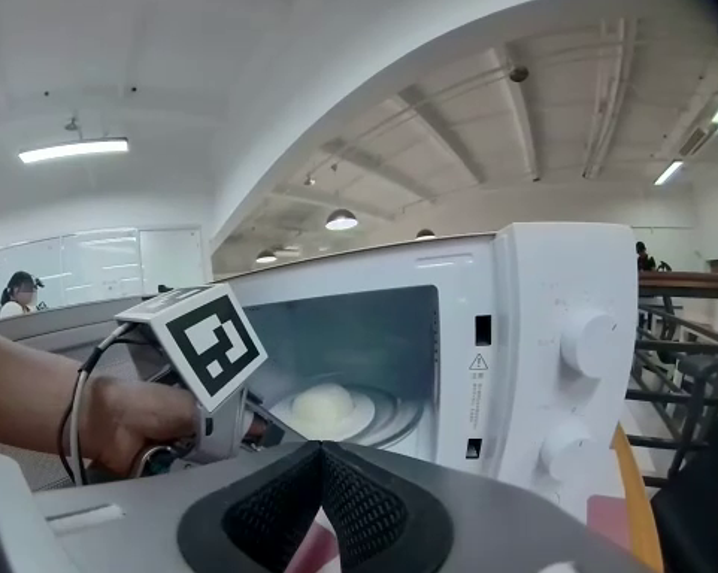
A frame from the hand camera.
* **sensor-to-dish at pixel (326, 411) distance:** 27.0cm
* **the point at (206, 257) distance from lens:** 294.8cm
* **closer: the point at (248, 160) or the point at (203, 275):** The point at (248, 160)
* **depth to the point at (336, 397):** 28.7cm
* **the point at (297, 388) camera distance:** 42.0cm
* **measured depth of the point at (290, 391):** 40.3cm
* **camera range to the point at (311, 126):** 143.4cm
